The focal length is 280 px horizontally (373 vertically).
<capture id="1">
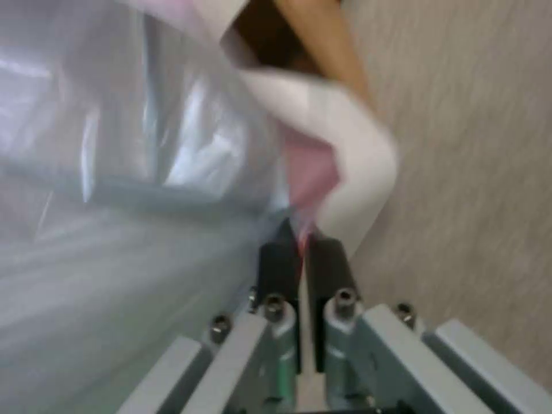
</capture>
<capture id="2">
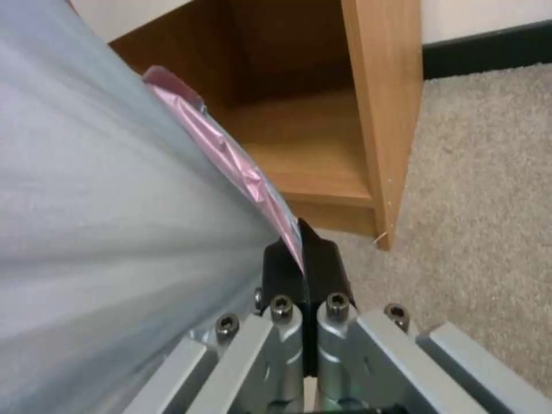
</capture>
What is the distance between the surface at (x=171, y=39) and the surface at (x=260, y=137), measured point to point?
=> The Euclidean distance from the surface at (x=171, y=39) to the surface at (x=260, y=137) measures 22.0 cm.
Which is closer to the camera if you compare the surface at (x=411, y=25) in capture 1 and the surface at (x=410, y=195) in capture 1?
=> Comparing how far the surface at (x=411, y=25) in capture 1 and the surface at (x=410, y=195) in capture 1 are from the camera, the nearer is the surface at (x=410, y=195) in capture 1.
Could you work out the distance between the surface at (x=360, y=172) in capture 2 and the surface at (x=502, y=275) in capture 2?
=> From the surface at (x=360, y=172) in capture 2 to the surface at (x=502, y=275) in capture 2 it is 18.1 cm.
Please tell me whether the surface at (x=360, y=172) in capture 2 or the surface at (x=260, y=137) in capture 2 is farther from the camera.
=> Between the surface at (x=360, y=172) in capture 2 and the surface at (x=260, y=137) in capture 2, the greater distance from the camera belongs to the surface at (x=260, y=137) in capture 2.
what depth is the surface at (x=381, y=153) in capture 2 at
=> The camera is separated from the surface at (x=381, y=153) in capture 2 by 33.6 cm.
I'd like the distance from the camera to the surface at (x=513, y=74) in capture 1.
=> Looking through the camera, the surface at (x=513, y=74) in capture 1 is about 35.5 cm away.
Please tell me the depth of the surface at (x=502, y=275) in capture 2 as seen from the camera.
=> Looking through the camera, the surface at (x=502, y=275) in capture 2 is about 30.5 cm away.
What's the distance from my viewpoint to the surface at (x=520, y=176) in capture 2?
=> The camera is separated from the surface at (x=520, y=176) in capture 2 by 36.3 cm.
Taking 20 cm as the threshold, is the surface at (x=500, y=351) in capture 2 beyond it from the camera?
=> Yes
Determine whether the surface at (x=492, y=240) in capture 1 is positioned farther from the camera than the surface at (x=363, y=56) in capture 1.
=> No
